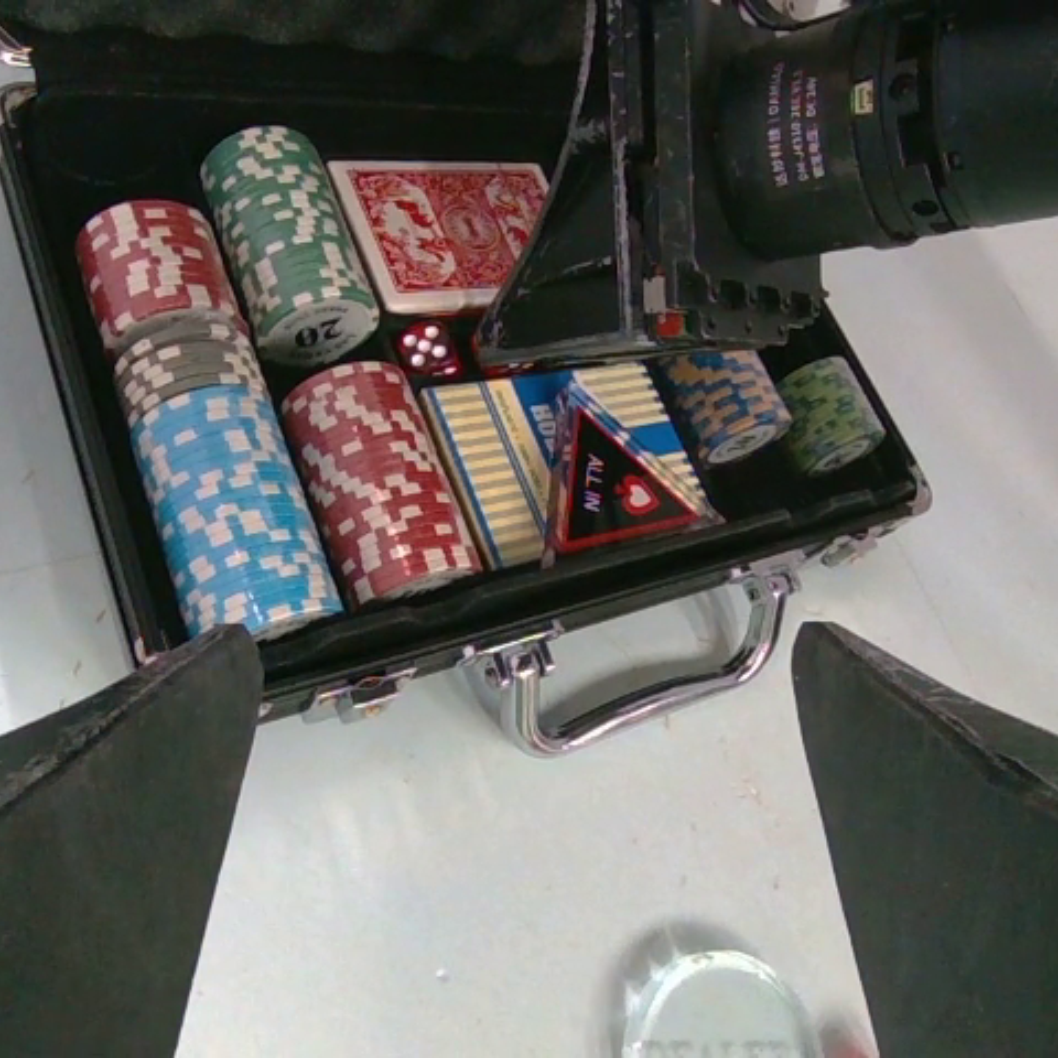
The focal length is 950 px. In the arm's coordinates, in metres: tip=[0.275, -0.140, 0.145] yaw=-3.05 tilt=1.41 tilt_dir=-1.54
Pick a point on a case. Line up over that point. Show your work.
Case: at (444, 87)
Spot straight below the gripper: (324, 826)
Offset right in the picture: about 0.006 m
Offset up in the picture: about 0.261 m
Picture right, in the arm's axes = (cos(yaw), sin(yaw)) = (cos(-3.05), sin(-3.05)) = (-0.996, -0.091)
Picture up, in the arm's axes = (-sin(yaw), cos(yaw)) = (0.091, -0.996)
Move = offset right * picture right + offset up * picture up = 0.006 * (-0.996, -0.091) + 0.261 * (0.091, -0.996) = (0.018, -0.261) m
Target = tip + move = (0.275, -0.140) + (0.018, -0.261) = (0.293, -0.401) m
Distance to move = sqrt(0.018^2 + (-0.261)^2) = 0.262 m
Lined up before moving (within 0.02 m)? 0.262 >= 0.02, so no
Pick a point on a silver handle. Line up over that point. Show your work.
Silver handle: at (514, 666)
Spot straight below the gripper: (324, 826)
Offset right in the picture: about 0.043 m
Offset up in the picture: about 0.042 m
Picture right, in the arm's axes = (cos(yaw), sin(yaw)) = (cos(-3.05), sin(-3.05)) = (-0.996, -0.091)
Picture up, in the arm's axes = (-sin(yaw), cos(yaw)) = (0.091, -0.996)
Move = offset right * picture right + offset up * picture up = 0.043 * (-0.996, -0.091) + 0.042 * (0.091, -0.996) = (-0.039, -0.046) m
Target = tip + move = (0.275, -0.140) + (-0.039, -0.046) = (0.236, -0.186) m
Distance to move = sqrt((-0.039)^2 + (-0.046)^2) = 0.060 m
Lined up before moving (within 0.02 m)? 0.060 >= 0.02, so no
